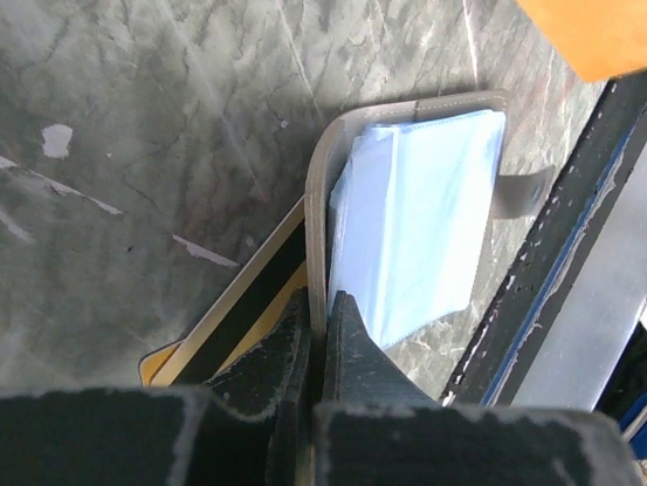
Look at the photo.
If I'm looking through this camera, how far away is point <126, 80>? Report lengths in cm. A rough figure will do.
It's roughly 11 cm from the lens.
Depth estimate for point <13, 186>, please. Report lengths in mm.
It's 106 mm away.
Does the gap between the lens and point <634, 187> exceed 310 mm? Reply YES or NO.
YES
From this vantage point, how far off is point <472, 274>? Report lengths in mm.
Roughly 241 mm from the viewpoint.
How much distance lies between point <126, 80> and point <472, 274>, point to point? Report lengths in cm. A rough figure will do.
It comes to 18 cm.
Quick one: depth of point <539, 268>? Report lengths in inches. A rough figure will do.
It's about 13 in away.
